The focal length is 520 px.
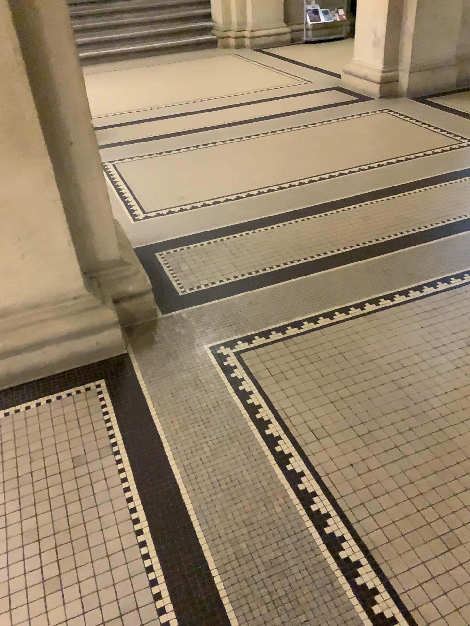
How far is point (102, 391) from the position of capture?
6.65 ft

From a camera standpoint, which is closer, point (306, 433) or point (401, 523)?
point (401, 523)

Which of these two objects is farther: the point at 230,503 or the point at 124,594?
the point at 230,503

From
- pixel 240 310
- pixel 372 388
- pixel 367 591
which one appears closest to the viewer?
pixel 367 591

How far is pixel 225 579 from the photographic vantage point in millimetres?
1393

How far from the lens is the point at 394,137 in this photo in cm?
434

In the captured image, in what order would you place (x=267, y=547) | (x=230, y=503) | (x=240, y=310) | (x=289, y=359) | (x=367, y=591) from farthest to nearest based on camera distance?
(x=240, y=310)
(x=289, y=359)
(x=230, y=503)
(x=267, y=547)
(x=367, y=591)

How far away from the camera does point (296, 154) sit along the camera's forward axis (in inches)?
163

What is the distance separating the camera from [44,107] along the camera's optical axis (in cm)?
187

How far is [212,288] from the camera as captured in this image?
8.52 feet

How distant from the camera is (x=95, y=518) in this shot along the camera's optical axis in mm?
1570

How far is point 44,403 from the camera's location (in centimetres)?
200

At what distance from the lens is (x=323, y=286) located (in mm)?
2570

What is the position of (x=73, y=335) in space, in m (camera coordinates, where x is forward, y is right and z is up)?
(2.11, -0.65, -0.12)

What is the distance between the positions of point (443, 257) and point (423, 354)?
32.7 inches

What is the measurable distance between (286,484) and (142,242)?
185 centimetres

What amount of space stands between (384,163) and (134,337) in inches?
97.9

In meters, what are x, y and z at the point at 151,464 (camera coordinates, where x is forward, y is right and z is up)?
(1.72, -0.27, -0.52)

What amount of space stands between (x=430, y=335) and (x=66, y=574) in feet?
5.25

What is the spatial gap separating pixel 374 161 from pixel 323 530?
3.06 m

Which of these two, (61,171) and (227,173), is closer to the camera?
(61,171)

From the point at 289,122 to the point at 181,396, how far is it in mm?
3618

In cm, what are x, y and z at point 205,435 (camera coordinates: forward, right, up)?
(181, -10, -45)
